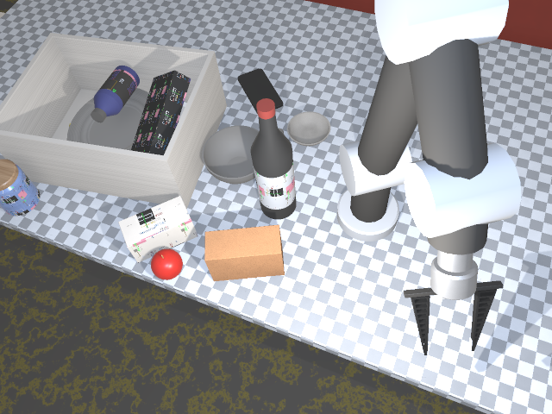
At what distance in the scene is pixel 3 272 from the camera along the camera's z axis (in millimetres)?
1978

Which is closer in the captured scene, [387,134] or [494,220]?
[494,220]

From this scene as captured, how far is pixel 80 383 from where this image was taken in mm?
1729

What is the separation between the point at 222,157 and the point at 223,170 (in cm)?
3.4

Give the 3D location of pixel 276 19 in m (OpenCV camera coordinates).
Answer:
(0.001, -0.516, 1.403)

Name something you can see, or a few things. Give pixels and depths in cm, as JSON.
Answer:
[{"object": "box", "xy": [158, 228], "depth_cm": 99.1}, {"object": "phone", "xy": [259, 88], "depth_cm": 125.7}, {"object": "bottle", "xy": [273, 165], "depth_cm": 90.5}]

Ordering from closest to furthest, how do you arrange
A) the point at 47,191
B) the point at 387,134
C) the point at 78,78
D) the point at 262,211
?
the point at 387,134 → the point at 262,211 → the point at 47,191 → the point at 78,78

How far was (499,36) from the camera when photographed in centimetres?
129.1

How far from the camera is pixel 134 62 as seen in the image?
117.8 cm

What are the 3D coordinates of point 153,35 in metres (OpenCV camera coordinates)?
(-0.338, -0.471, 1.405)

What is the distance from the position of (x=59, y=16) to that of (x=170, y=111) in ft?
2.354

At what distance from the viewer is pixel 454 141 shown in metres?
0.554

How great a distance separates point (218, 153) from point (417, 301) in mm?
605

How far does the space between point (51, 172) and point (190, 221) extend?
0.349 m

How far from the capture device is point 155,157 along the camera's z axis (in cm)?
95.7

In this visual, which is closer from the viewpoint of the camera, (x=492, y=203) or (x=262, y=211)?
(x=492, y=203)

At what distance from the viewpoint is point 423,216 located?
2.007 ft

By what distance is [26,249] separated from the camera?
2.026 m
